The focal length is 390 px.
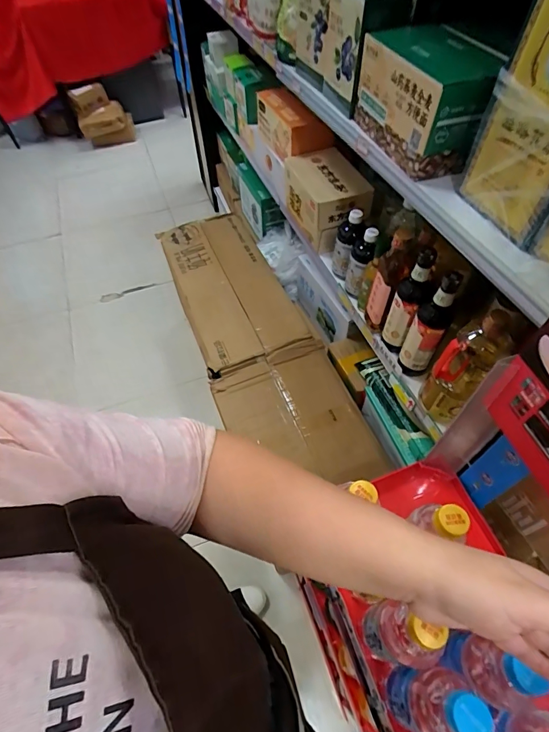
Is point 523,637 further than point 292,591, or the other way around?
point 292,591

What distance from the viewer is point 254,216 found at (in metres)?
1.62

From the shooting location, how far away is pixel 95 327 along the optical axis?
187.6 centimetres

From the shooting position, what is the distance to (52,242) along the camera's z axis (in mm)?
2132

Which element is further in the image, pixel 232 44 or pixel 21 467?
pixel 232 44

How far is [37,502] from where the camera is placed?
179 mm

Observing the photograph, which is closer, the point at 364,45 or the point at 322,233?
the point at 364,45

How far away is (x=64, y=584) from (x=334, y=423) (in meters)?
0.85

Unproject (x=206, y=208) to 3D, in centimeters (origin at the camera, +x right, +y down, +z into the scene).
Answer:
(-38.3, -88.0, 219.3)

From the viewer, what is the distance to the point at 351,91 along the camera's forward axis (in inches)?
28.98

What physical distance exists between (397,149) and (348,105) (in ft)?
0.68

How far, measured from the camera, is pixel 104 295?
184.5 centimetres

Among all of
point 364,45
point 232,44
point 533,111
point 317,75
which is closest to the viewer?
point 533,111

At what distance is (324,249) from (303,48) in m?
0.42

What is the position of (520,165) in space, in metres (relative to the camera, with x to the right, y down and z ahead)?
(0.310, -0.252, 0.499)

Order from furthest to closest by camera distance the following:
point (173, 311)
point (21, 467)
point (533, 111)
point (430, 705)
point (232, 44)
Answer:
point (173, 311), point (232, 44), point (533, 111), point (430, 705), point (21, 467)

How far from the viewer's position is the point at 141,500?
0.25m

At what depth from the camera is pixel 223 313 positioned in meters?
1.34

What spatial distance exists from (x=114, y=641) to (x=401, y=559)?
0.554 ft

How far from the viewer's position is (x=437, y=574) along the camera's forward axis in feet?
0.76

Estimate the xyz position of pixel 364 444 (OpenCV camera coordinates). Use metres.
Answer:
(0.232, 0.202, 0.999)

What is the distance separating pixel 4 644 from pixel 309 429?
0.87 meters

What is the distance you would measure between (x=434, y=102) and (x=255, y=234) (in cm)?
118.7
